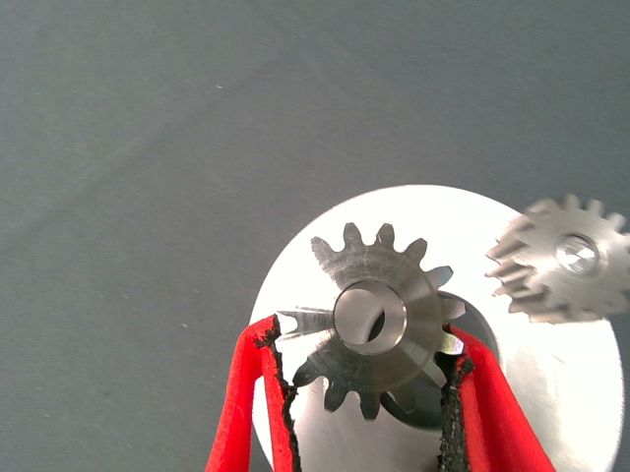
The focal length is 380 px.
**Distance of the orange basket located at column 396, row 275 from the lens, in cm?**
not in frame

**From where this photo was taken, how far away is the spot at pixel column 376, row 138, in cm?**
16.8 centimeters

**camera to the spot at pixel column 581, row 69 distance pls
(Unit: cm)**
17.8 centimeters

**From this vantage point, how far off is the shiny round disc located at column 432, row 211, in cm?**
15.1 centimeters

